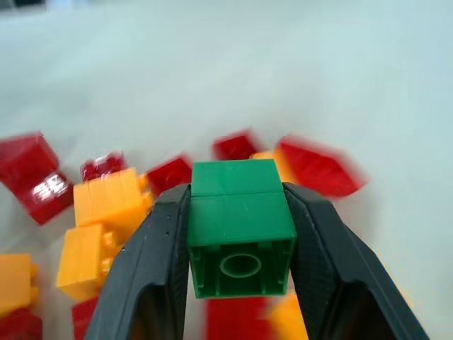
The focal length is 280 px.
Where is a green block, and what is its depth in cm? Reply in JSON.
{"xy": [241, 227], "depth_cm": 7.8}
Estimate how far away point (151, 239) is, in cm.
6.5
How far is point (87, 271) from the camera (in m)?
0.13
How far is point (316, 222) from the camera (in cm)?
6.9
